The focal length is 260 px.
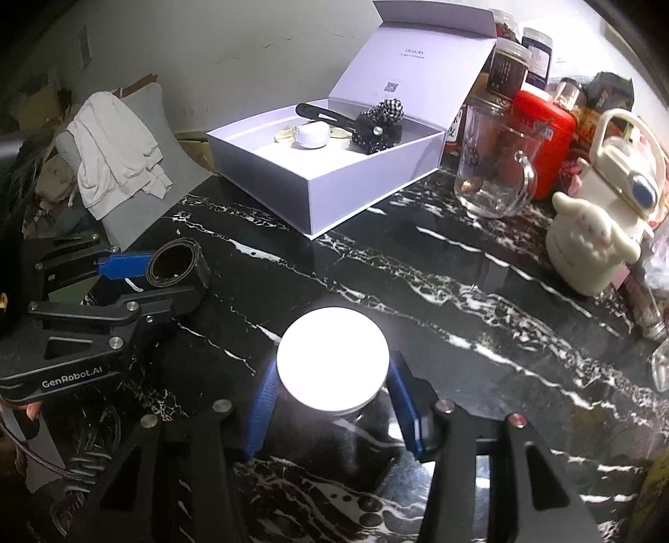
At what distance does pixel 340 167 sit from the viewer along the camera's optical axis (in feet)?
0.61

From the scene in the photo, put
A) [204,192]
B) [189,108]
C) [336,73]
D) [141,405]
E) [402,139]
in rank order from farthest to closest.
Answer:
[189,108], [336,73], [402,139], [204,192], [141,405]

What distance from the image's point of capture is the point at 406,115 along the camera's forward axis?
0.29m

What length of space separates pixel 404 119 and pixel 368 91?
0.294ft

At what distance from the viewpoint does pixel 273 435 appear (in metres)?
0.13

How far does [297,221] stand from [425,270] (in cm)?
11.8

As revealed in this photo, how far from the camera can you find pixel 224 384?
14.5 cm

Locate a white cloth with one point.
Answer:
[113, 155]

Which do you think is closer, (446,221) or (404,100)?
(446,221)

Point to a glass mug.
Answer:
(494, 176)

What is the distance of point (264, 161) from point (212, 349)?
0.530 feet

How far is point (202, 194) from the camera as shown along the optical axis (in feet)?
0.91

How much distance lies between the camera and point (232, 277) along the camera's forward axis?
19.6 cm

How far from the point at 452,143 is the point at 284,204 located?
318mm

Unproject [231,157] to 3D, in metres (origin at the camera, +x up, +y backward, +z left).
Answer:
(0.151, -0.250, 0.115)

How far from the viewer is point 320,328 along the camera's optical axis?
12.0cm

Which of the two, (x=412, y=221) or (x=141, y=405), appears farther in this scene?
(x=412, y=221)

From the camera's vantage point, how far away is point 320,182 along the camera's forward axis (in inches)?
7.19

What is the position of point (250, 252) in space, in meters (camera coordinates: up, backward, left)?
(0.032, -0.213, 0.071)

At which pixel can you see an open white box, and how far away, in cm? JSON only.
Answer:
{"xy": [368, 184], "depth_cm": 22.5}

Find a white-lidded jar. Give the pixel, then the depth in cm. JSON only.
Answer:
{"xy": [333, 357], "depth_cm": 11.0}

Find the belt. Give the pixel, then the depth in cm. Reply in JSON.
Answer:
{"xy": [178, 265], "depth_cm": 16.5}

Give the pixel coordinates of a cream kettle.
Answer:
(606, 217)
